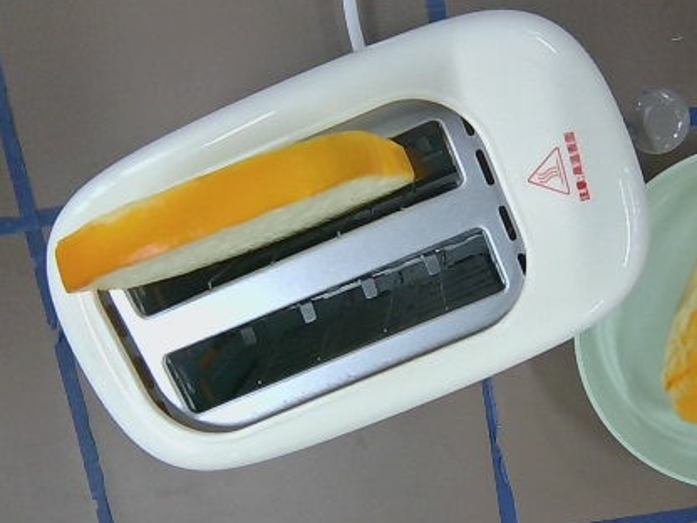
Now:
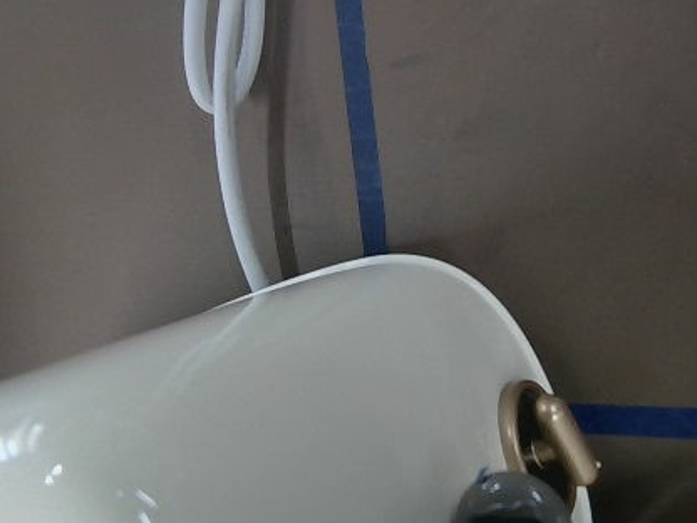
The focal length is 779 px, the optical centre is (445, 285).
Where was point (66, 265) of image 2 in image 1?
[169, 85]
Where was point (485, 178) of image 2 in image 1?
out of view
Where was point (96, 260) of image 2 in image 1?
[201, 77]
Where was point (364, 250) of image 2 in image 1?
hidden
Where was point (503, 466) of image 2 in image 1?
hidden
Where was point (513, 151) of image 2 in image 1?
out of view
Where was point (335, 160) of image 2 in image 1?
out of view
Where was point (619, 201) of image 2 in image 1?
out of view
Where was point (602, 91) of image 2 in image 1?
out of view
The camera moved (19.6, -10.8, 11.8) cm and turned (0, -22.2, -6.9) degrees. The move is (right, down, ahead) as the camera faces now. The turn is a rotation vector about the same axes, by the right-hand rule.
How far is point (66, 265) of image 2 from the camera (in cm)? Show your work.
In image 1: (169, 85)
Lens distortion: small
Without the rotation = (169, 85) rotated by (0, 22.2, 6.9) degrees = (505, 83)
Parallax in x = 505 - 66 = 439 px
Pixels from centre = 505 - 445 = 60 px
Depth = (focal length * move right - pixels from centre * move ahead) / parallax = (779 * 19.6 - 60 * 11.8) / 439 = (15268.4 - 708) / 439 = 14560.4 / 439 = 33.2 cm
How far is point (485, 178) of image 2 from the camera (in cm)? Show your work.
In image 1: out of view, so can't triangulate
Depth by eye ≈ 25.0 cm
